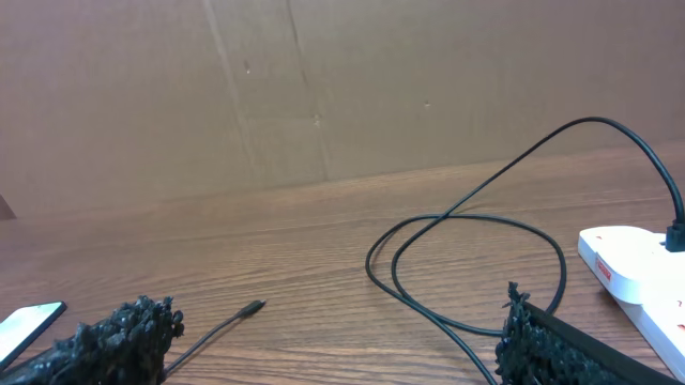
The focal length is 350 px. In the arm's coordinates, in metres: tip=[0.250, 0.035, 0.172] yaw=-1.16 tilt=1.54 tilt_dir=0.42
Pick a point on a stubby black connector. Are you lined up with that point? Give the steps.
Stubby black connector: at (676, 230)
Spot straight below the gripper: below the image
Gap right in the image ≈ 0.241 m
Gap up in the image ≈ 0.159 m
Image right, in the arm's axes = (cos(yaw), sin(yaw)) = (cos(-1.16), sin(-1.16)) = (0.399, -0.917)
Image up, in the arm's axes = (-sin(yaw), cos(yaw)) = (0.917, 0.399)
Move = gap right × image right + gap up × image up = 0.241 × (0.399, -0.917) + 0.159 × (0.917, 0.399) = (0.242, -0.158) m
Target = tip + move = (0.250, 0.035) + (0.242, -0.158) = (0.492, -0.123) m
Length of the move = √(0.242² + (-0.158)²) = 0.289 m
Lined up (within 0.02 m)? 0.289 ≥ 0.02, so no
